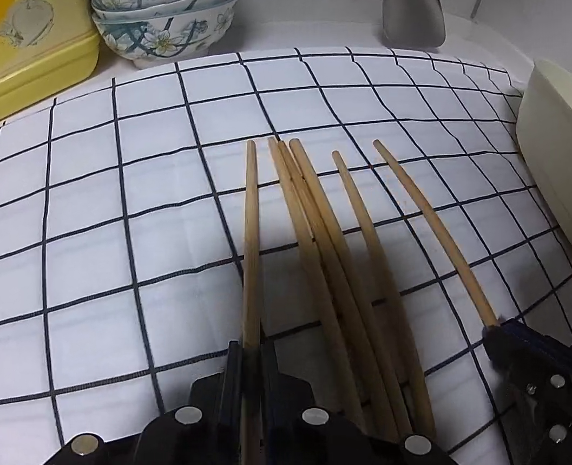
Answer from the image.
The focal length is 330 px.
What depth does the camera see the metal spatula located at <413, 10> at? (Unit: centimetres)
Roughly 27.7 cm from the viewpoint.
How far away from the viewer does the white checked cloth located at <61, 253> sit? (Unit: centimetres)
That's 13.6 cm.
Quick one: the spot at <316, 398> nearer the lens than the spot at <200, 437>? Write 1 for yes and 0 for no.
0
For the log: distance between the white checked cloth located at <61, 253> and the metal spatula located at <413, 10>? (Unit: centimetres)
About 37.9 cm.
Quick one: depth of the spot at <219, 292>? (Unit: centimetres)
Maybe 13.6 cm.
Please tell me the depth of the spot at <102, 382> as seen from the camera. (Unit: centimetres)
Depth: 10.7 cm.
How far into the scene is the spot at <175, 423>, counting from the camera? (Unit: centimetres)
6.8 cm or so.
